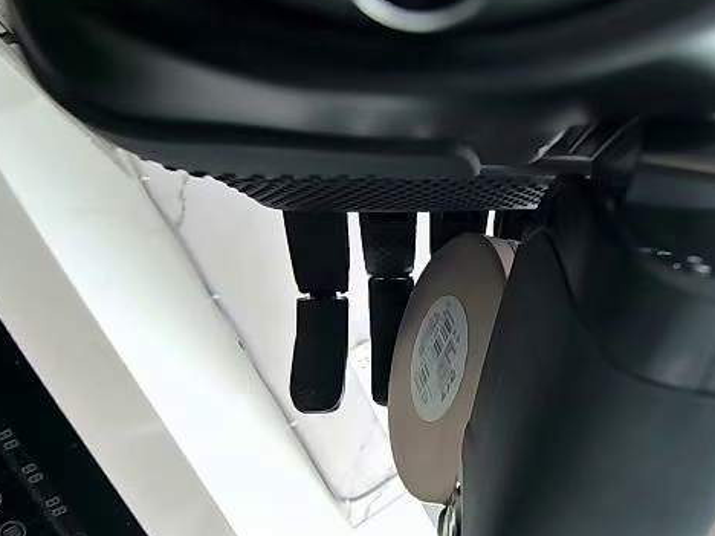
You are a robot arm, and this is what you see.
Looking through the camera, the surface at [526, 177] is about 8.8 cm away.
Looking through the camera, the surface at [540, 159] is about 6.8 cm away.
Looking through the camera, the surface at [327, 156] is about 6.6 cm away.
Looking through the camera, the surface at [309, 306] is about 15.9 cm away.
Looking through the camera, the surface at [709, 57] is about 4.5 cm away.
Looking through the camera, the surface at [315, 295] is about 15.9 cm away.
